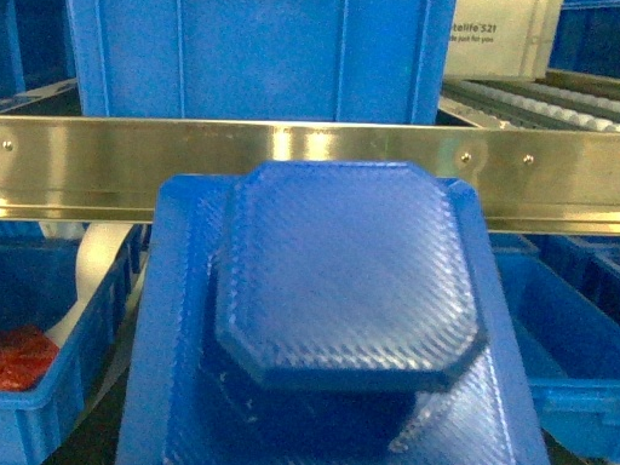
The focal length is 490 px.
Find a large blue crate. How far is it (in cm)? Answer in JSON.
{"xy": [279, 24], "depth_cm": 40.1}
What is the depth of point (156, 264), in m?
0.069
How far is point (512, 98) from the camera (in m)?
0.838
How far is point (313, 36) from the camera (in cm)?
40.5
